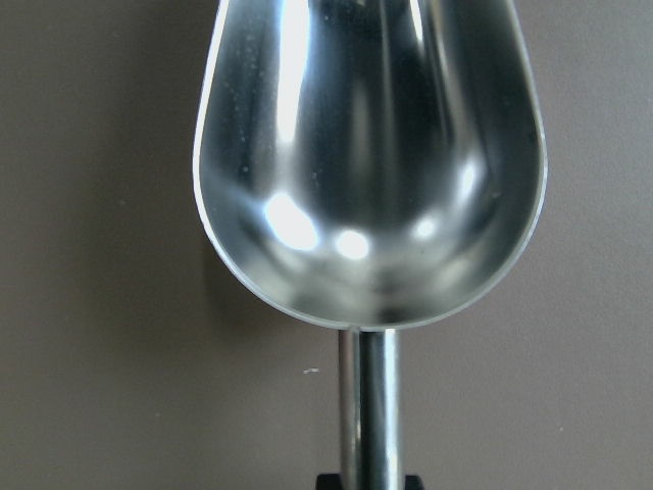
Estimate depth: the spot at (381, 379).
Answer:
around 12 cm
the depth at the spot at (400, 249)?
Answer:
around 15 cm
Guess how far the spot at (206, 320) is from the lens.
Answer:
around 17 cm
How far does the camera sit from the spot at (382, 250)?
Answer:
around 15 cm
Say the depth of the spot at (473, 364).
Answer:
around 17 cm
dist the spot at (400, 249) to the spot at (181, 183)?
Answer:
around 8 cm
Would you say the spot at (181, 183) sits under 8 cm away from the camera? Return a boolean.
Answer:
false
